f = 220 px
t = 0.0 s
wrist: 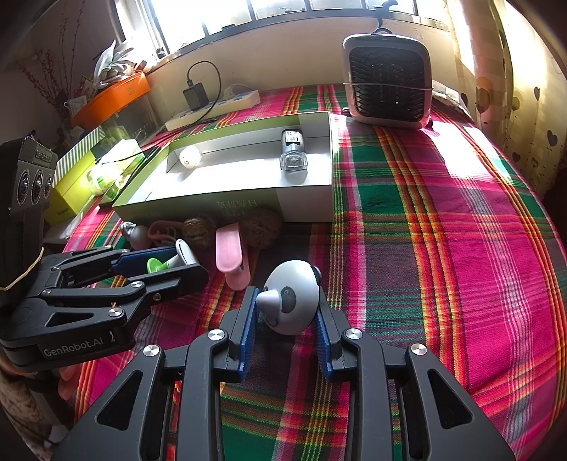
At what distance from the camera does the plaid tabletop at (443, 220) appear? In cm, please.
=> approx. 14.1 cm
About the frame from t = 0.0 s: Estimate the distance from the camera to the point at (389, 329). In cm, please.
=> approx. 10.6 cm
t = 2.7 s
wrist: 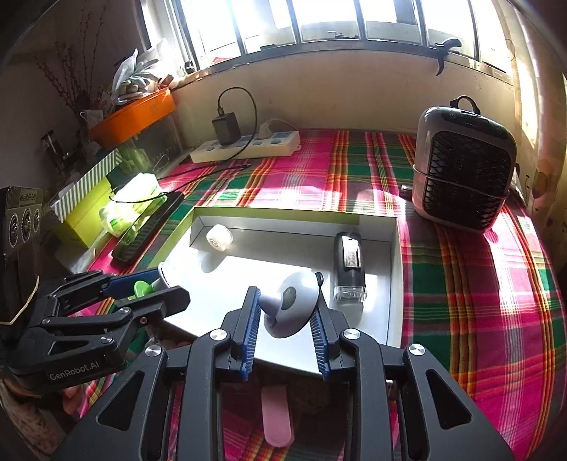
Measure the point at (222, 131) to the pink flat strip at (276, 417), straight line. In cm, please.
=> approx. 48.6 cm
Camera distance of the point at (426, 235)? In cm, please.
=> approx. 20.7 cm
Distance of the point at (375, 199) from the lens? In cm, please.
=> approx. 26.2 cm
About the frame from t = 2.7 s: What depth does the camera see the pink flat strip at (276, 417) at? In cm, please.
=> approx. 10.6 cm
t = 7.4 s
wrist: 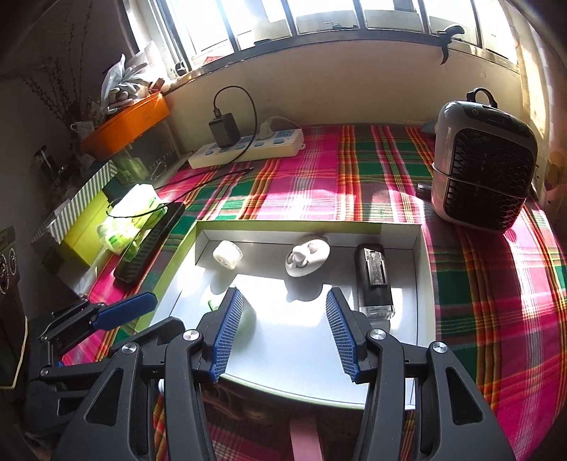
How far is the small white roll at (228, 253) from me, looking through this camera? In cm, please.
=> approx. 21.2 cm
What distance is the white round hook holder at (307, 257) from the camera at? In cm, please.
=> approx. 18.6 cm
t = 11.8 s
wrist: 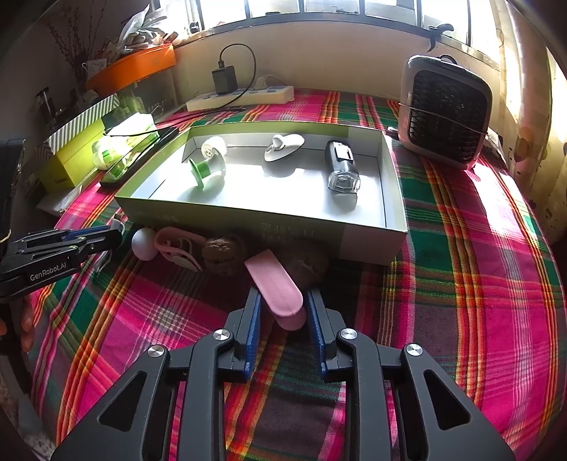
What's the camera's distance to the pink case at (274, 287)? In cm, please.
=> approx. 11.2 cm
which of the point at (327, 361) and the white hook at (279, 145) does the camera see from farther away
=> the white hook at (279, 145)
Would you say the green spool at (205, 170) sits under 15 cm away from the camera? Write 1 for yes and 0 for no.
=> 0
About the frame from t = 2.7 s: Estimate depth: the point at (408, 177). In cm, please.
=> approx. 28.8 cm
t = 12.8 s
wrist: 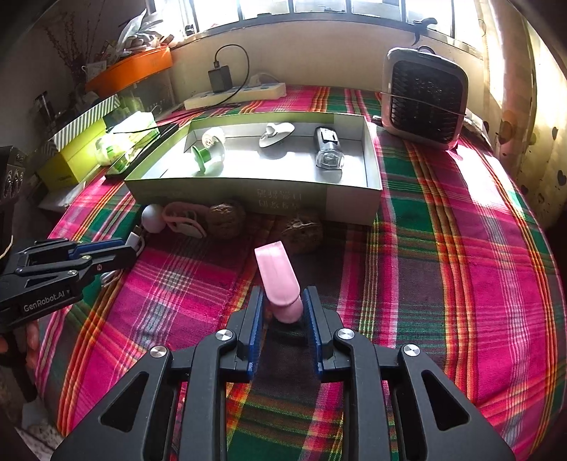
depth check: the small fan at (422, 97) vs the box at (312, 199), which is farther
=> the small fan
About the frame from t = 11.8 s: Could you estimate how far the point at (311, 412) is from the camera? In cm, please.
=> approx. 8.6 cm
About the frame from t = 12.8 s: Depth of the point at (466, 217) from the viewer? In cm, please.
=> approx. 15.4 cm
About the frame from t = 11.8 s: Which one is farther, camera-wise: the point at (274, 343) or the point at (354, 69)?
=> the point at (354, 69)
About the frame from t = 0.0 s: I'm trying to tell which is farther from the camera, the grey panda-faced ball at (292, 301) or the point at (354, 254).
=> the point at (354, 254)
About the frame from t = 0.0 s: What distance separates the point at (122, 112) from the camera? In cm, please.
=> approx. 41.0 cm
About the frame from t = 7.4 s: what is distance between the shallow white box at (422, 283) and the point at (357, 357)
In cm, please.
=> approx. 11.5 cm
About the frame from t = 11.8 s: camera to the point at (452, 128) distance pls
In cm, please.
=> approx. 16.9 cm
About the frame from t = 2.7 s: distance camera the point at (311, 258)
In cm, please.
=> approx. 21.7 cm
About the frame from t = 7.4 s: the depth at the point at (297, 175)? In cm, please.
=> approx. 32.5 cm
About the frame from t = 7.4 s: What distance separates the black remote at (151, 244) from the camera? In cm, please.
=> approx. 28.9 cm
